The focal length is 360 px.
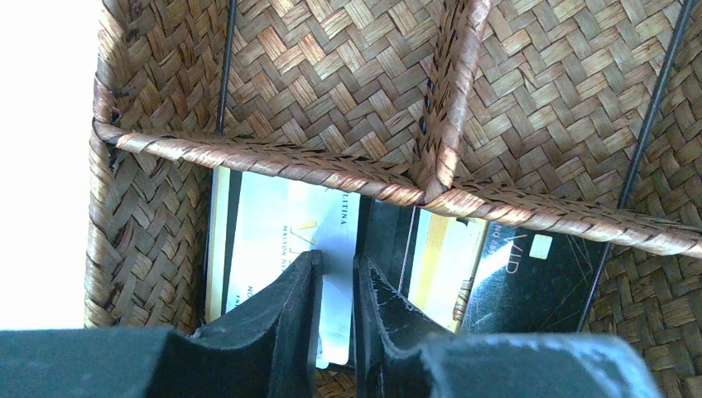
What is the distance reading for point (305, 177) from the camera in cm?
9.2

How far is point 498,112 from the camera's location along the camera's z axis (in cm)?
15.8

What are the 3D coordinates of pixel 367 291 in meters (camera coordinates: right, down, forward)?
(0.003, 0.025, 0.099)

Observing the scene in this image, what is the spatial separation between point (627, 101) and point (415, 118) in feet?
0.300

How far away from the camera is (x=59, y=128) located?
0.581 ft

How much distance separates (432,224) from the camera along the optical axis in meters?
0.158

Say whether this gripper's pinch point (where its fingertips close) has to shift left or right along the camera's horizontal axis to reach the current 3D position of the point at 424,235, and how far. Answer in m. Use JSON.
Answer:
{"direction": "right", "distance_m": 0.038}

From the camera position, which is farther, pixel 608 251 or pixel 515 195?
pixel 608 251

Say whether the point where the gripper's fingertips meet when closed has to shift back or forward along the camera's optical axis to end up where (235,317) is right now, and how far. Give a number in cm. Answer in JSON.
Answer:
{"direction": "back", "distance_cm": 6.8}

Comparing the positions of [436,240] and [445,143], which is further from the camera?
[436,240]

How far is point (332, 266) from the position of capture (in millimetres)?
158

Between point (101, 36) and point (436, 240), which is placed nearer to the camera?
point (101, 36)

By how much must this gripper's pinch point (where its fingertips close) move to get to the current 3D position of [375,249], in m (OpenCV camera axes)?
(0.016, -0.003, 0.012)

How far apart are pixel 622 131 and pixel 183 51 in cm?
18.2

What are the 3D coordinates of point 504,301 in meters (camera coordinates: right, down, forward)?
(0.071, 0.048, 0.170)

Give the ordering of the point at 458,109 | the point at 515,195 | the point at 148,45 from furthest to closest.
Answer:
the point at 515,195 > the point at 148,45 > the point at 458,109

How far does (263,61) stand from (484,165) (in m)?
0.111

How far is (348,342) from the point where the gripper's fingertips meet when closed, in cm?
4.4

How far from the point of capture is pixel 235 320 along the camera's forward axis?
78 mm

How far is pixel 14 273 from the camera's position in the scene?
0.635 feet

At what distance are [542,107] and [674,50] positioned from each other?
5.4 centimetres

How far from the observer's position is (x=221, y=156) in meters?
0.093

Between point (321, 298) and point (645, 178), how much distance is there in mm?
149

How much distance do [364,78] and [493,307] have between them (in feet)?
0.404

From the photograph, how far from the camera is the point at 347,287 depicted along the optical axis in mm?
159

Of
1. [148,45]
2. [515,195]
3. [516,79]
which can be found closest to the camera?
[148,45]

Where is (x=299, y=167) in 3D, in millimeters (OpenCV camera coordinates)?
(-15, -9, 94)
